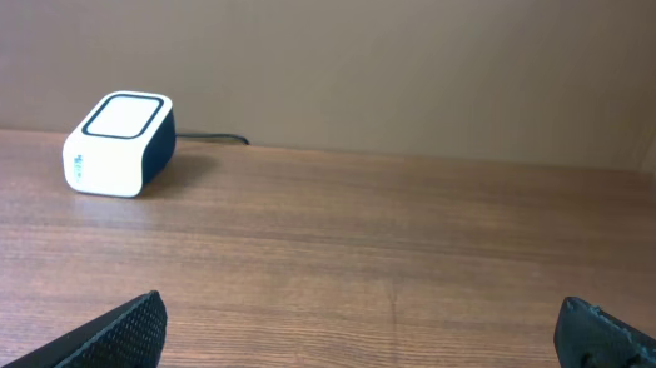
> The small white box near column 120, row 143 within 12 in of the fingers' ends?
no
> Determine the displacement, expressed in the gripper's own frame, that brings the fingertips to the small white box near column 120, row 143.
left: 10.6 in, down: 3.6 in and forward: 13.6 in
